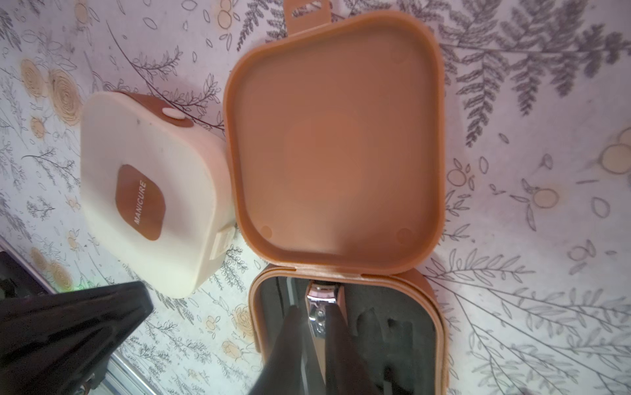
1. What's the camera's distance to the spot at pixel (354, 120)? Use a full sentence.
The camera sees the spot at pixel (354, 120) at a depth of 0.105 metres.
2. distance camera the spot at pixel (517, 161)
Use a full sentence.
Relative to the camera, the spot at pixel (517, 161) sits at a depth of 0.094 metres.
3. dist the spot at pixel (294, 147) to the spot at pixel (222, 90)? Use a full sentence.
The estimated distance from the spot at pixel (222, 90) to the spot at pixel (294, 147) is 0.058 metres.
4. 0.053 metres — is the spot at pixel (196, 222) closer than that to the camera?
no
